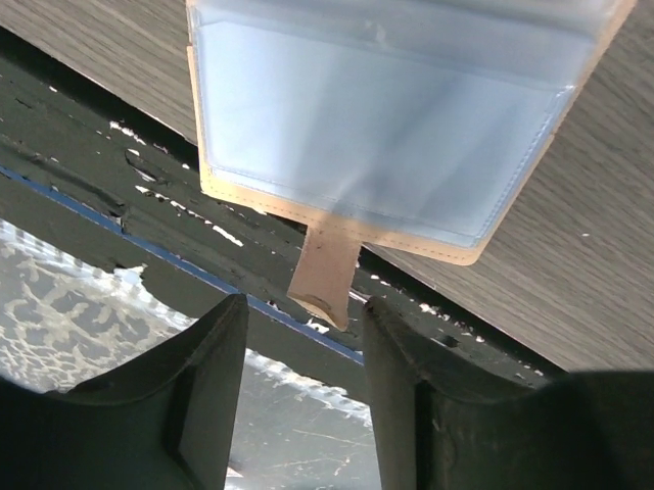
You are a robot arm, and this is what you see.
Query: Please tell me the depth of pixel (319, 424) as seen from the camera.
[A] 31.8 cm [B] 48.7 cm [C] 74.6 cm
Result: [A] 31.8 cm
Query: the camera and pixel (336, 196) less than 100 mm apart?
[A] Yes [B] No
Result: [B] No
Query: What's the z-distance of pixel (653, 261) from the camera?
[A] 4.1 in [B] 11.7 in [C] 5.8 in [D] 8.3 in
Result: [C] 5.8 in
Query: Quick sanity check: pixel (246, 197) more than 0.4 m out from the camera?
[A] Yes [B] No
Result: [B] No
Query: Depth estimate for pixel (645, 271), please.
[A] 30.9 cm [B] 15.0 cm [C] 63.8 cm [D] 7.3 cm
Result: [B] 15.0 cm
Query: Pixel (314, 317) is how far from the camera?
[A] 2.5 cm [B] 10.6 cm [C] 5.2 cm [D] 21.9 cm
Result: [D] 21.9 cm
